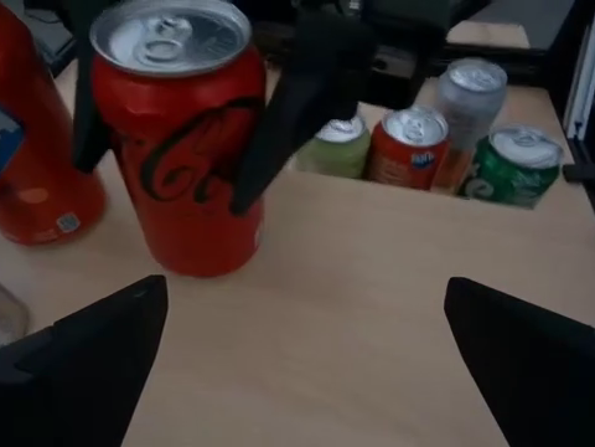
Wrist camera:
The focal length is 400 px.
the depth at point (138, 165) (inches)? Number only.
6.0
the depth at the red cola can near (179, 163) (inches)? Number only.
5.7
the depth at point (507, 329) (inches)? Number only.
3.4
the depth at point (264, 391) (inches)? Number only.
7.0
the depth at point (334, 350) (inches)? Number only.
7.6
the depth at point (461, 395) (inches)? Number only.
7.1
